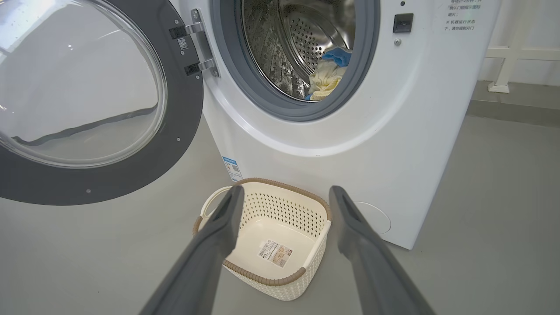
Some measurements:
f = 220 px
In terms of distance to the camera, between pixel (x=67, y=13) and pixel (x=102, y=196) the larger belongs to pixel (x=102, y=196).
In camera coordinates, pixel (x=118, y=236) has a depth of 66 centimeters.
The range from the camera to pixel (x=462, y=43) is 23 centimeters.
The camera depth at pixel (x=491, y=17) is 20 centimeters.
Pixel (x=96, y=183) and pixel (x=102, y=196) sit about 3 centimeters from each other.
